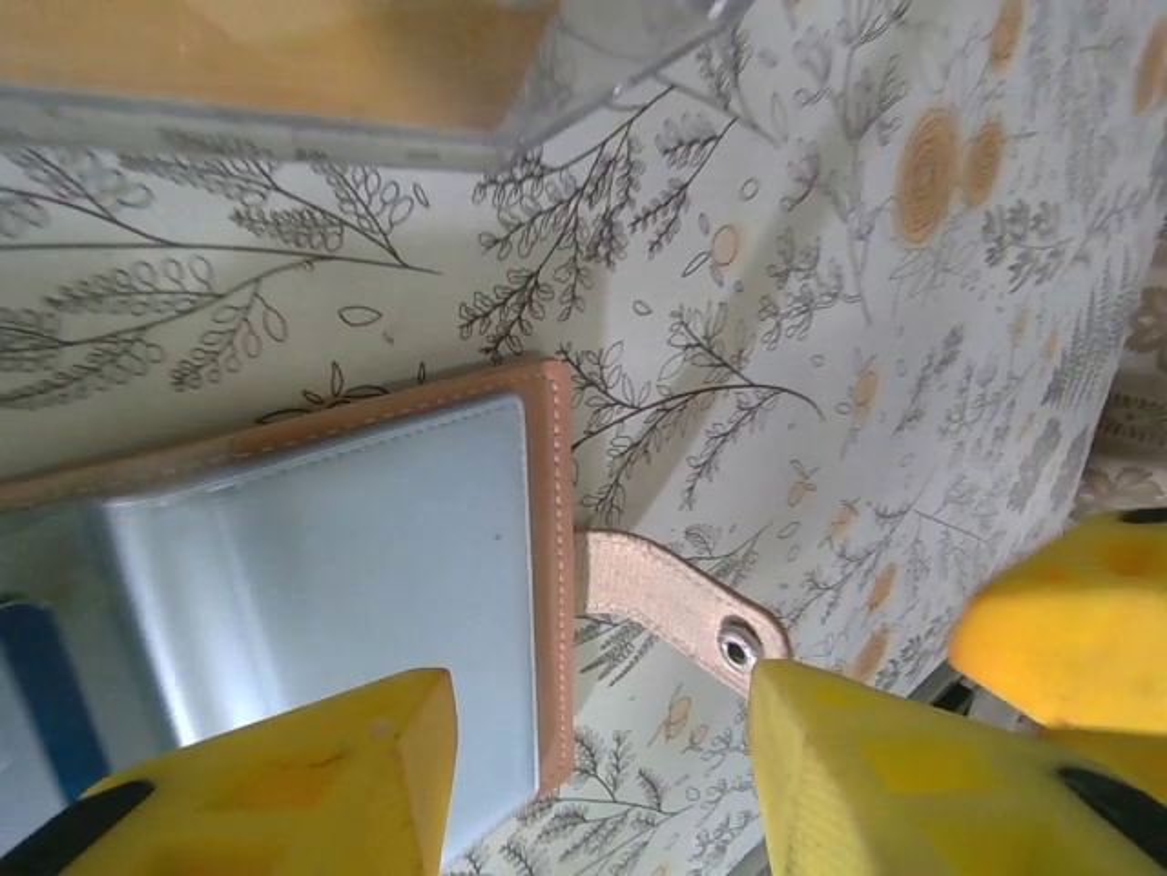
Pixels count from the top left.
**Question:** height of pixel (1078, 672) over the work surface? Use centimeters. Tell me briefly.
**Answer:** Its height is 8.8 centimetres.

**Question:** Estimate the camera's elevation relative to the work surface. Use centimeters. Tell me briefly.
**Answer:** The camera is at 10.1 centimetres.

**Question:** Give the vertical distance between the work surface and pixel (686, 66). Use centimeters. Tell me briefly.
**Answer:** It's 0.0 centimetres up.

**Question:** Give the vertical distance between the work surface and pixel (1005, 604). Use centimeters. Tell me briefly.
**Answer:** It's 7.7 centimetres up.

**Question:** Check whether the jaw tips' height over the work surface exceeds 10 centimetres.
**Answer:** No

